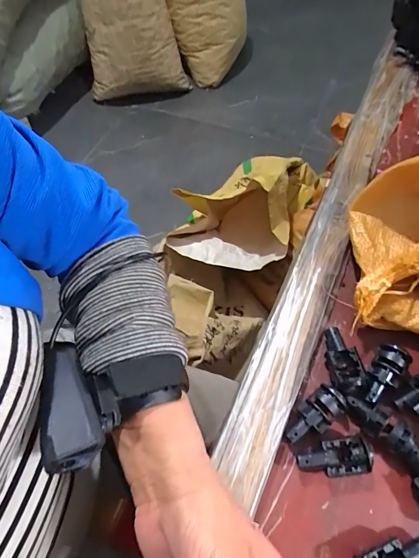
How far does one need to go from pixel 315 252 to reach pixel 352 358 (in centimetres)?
11.0

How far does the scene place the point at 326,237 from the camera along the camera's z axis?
370 millimetres

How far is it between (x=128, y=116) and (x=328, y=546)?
5.693ft

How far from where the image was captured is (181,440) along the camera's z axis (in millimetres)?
209

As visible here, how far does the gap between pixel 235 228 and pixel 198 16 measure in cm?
125.1

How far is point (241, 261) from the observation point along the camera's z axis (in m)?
0.83

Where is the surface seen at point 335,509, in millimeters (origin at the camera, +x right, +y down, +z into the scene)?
(92, 170, 265)

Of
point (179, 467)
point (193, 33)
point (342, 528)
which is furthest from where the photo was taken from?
point (193, 33)

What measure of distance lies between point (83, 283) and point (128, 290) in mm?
31

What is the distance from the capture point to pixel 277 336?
0.32m

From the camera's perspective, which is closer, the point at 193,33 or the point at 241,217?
the point at 241,217

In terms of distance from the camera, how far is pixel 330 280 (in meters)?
0.35

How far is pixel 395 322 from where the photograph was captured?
0.32 meters

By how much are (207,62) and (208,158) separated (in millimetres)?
506

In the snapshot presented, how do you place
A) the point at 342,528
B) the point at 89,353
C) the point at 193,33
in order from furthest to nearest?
1. the point at 193,33
2. the point at 342,528
3. the point at 89,353

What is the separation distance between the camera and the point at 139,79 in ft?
5.37

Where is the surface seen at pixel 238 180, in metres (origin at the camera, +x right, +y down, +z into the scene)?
(0.095, -0.325, 1.191)

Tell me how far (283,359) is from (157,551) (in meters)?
0.16

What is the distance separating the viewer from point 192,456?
20.4cm

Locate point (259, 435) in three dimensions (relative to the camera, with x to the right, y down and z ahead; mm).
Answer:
(39, 121, 279)

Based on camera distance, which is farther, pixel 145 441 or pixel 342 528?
pixel 342 528

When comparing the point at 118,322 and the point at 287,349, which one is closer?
the point at 118,322

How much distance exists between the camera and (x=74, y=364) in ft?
0.77
